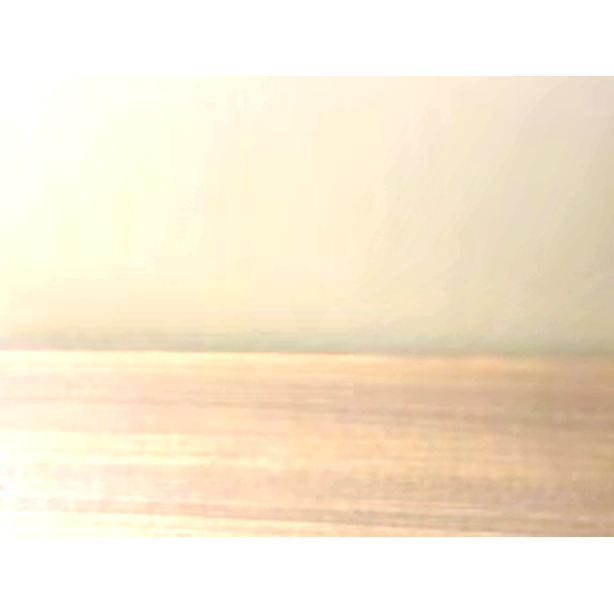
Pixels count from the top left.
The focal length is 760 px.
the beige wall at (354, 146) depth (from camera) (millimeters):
591
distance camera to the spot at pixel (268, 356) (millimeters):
633
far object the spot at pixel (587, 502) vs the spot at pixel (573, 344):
spot at pixel (573, 344)
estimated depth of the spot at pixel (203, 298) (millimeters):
646
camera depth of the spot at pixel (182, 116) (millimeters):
598
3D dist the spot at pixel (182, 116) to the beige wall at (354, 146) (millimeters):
134
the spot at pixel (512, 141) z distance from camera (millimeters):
577
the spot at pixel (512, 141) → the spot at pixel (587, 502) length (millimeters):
283
